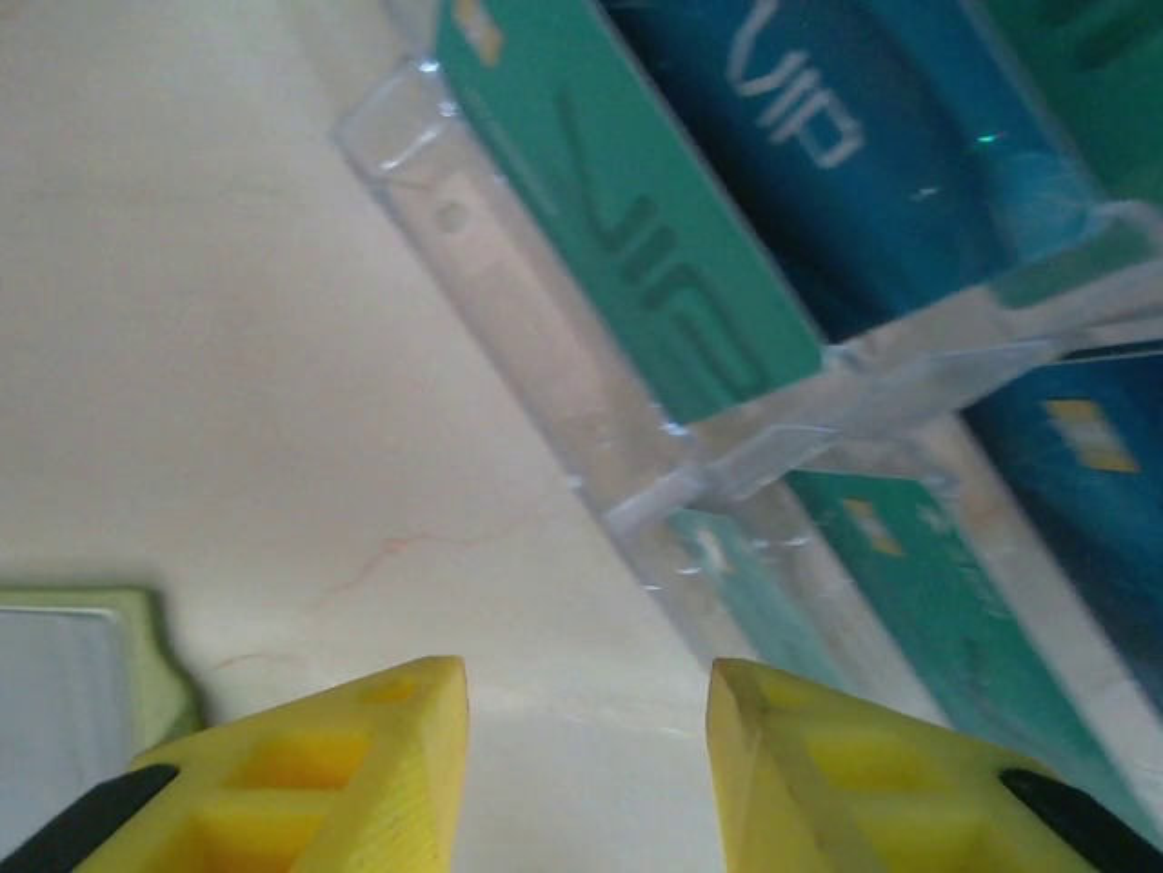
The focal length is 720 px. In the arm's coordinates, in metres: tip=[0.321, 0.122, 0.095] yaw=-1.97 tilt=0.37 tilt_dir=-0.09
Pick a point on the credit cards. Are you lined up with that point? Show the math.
Credit cards: pixel (627, 239)
Spot straight below the gripper: (624, 538)
Offset right in the picture ≈ 0.002 m
Offset up in the picture ≈ 0.063 m
Picture right, in the arm's axes = (cos(yaw), sin(yaw)) = (cos(-1.97), sin(-1.97)) = (-0.389, -0.921)
Picture up, in the arm's axes = (-sin(yaw), cos(yaw)) = (0.921, -0.389)
Move = offset right · picture right + offset up · picture up = 0.002 · (-0.389, -0.921) + 0.063 · (0.921, -0.389) = (0.057, -0.026) m
Target = tip + move = (0.321, 0.122) + (0.057, -0.026) = (0.378, 0.096) m
Distance to move = √(0.057² + (-0.026)²) = 0.063 m
Lined up (within 0.02 m)? 0.063 ≥ 0.02, so no
